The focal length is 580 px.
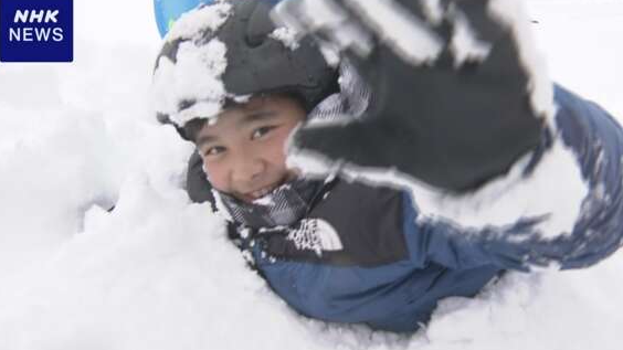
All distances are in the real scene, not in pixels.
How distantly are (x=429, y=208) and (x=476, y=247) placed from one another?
0.43 ft

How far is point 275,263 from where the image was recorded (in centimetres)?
78

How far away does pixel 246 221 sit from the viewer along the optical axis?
791mm

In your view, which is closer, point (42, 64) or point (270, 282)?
point (270, 282)

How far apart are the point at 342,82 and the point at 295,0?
22cm

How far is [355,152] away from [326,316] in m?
0.43

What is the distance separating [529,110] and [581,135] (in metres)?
0.10

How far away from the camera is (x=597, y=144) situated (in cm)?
43

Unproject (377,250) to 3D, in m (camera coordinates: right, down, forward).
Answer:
(0.07, 0.08, 0.64)

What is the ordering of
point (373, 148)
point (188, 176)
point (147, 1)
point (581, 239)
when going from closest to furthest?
1. point (373, 148)
2. point (581, 239)
3. point (188, 176)
4. point (147, 1)

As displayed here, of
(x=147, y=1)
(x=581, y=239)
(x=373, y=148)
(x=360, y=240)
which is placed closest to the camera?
(x=373, y=148)

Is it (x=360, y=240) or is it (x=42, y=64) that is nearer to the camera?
(x=360, y=240)

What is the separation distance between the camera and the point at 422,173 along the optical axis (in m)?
0.38

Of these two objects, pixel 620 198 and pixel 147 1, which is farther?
pixel 147 1

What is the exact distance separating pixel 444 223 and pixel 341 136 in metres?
0.14

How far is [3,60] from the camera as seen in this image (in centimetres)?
187

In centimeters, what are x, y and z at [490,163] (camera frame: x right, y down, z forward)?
(11, -1, 36)

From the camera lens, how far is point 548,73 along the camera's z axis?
1.18 ft

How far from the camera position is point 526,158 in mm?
372

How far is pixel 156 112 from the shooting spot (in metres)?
0.76

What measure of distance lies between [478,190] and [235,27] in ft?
1.30

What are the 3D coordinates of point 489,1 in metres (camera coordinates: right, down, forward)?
(0.10, -0.10, 0.33)

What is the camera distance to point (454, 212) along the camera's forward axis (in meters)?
0.40
